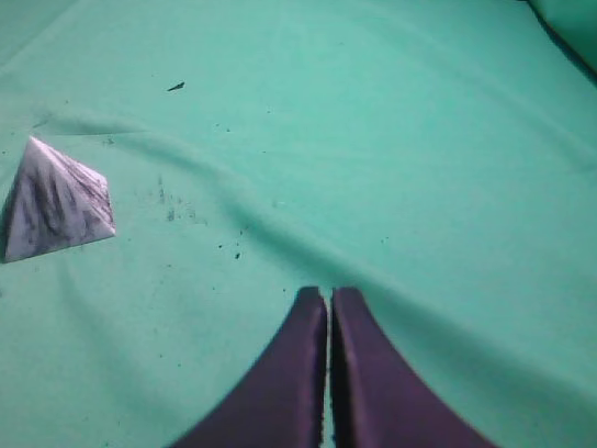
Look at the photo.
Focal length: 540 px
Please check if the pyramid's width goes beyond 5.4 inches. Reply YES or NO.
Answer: NO
